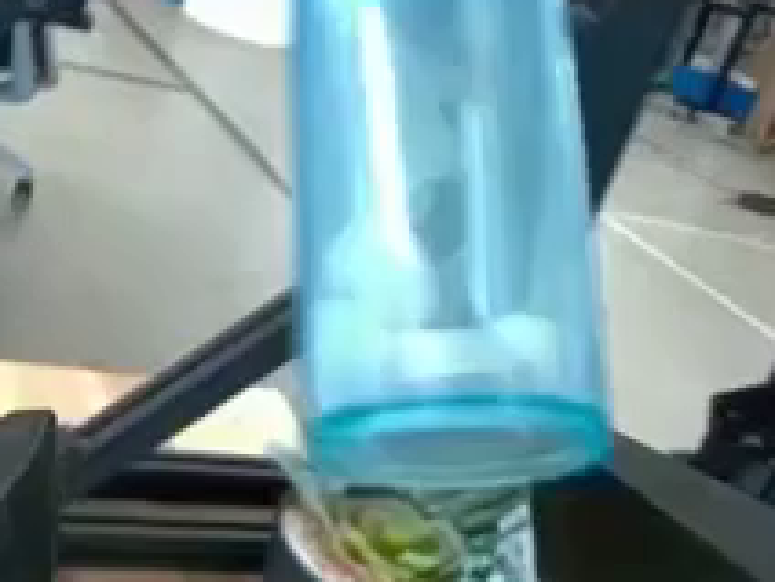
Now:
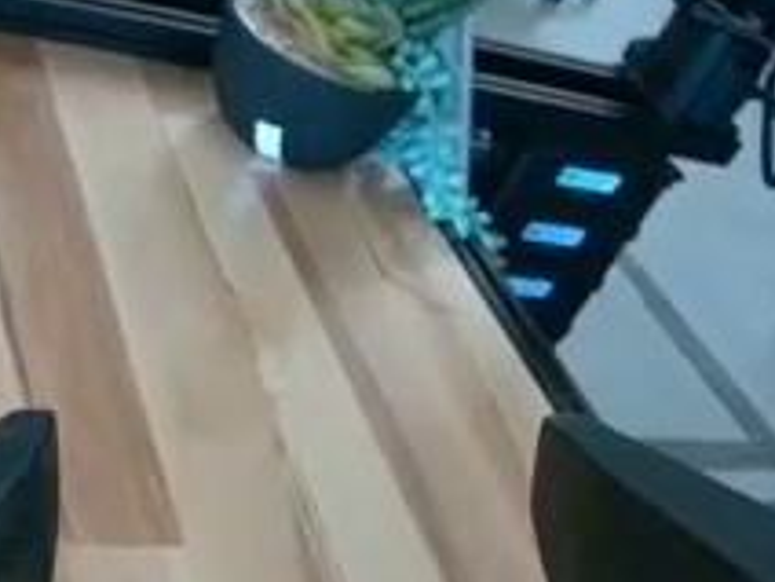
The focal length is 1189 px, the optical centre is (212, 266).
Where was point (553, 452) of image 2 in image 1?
on the gripper
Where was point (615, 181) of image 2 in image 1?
out of view
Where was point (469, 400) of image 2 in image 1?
out of view
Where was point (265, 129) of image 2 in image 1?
out of view
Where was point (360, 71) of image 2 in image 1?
out of view
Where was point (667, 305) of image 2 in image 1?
out of view
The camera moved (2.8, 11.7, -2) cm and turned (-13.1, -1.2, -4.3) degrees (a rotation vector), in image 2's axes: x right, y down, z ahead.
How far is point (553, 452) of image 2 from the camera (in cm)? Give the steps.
Same point in image 1: it moves with the camera, so can't triangulate
Estimated depth ≈ 10.3 cm
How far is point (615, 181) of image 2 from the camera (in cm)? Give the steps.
Same point in image 1: out of view, so can't triangulate
Estimated depth ≈ 72.7 cm
